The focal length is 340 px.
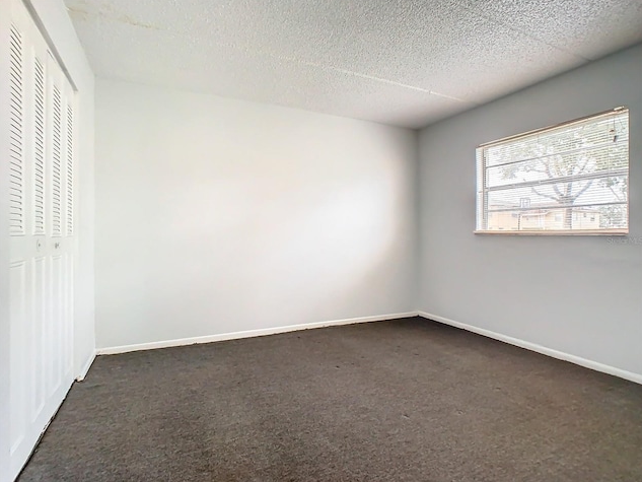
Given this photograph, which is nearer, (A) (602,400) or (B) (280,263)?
(A) (602,400)

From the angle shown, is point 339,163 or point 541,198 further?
point 339,163

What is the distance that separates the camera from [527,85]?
10.8 feet

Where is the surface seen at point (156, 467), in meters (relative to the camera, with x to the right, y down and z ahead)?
(-0.79, 1.08, 1.61)

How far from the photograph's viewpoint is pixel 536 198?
3.37m

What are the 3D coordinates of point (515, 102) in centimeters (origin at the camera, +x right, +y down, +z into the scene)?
(200, -142, 347)

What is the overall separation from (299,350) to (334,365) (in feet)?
1.67

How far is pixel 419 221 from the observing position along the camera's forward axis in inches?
188

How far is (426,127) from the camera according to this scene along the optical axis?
4.61 meters

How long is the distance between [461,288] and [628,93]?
2.38m

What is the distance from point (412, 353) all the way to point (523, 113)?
264cm

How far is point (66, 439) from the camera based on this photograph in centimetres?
182

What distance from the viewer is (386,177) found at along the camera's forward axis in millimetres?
4567

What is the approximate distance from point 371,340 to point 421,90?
267 centimetres

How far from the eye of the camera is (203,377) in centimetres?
265

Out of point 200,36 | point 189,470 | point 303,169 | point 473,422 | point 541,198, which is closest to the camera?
point 189,470

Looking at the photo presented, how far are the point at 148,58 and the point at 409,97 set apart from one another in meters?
2.53

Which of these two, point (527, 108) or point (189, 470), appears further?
point (527, 108)

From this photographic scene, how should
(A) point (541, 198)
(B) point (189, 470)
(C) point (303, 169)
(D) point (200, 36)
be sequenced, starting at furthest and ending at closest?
1. (C) point (303, 169)
2. (A) point (541, 198)
3. (D) point (200, 36)
4. (B) point (189, 470)

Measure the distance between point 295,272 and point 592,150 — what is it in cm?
308

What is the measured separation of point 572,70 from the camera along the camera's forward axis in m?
2.99

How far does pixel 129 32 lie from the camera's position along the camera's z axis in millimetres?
2472

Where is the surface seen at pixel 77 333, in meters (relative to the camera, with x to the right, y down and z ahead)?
(-1.82, 0.69, 2.52)
